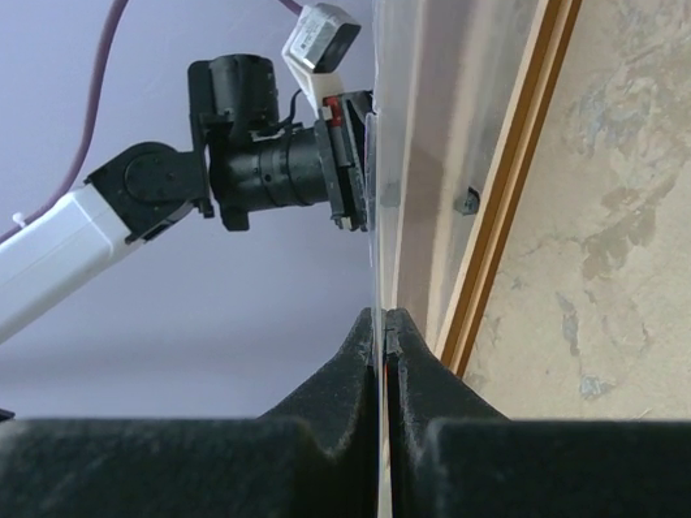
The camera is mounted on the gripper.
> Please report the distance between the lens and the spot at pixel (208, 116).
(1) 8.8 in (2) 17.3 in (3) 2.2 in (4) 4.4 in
2
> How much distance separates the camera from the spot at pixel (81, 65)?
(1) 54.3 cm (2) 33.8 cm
1
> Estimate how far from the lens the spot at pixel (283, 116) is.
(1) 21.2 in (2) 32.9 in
1
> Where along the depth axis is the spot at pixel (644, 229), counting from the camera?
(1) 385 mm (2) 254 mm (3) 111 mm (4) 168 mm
2
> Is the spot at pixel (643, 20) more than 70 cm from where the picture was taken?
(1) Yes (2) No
2
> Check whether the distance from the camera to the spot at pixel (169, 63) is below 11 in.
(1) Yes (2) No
2
